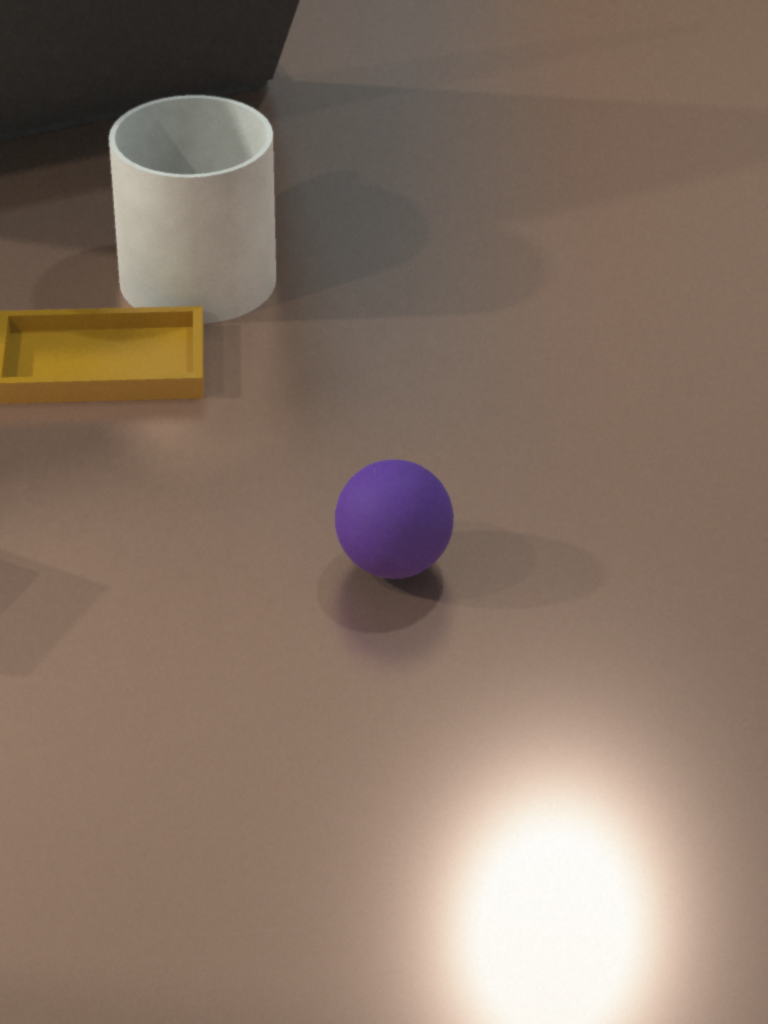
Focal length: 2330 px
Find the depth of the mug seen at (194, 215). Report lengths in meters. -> 1.24 m
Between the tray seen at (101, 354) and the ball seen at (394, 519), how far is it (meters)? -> 0.25 m
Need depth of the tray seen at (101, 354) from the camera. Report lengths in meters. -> 1.26 m
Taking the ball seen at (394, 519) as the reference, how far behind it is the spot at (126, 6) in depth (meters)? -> 0.26 m
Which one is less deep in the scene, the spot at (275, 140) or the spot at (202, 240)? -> the spot at (202, 240)
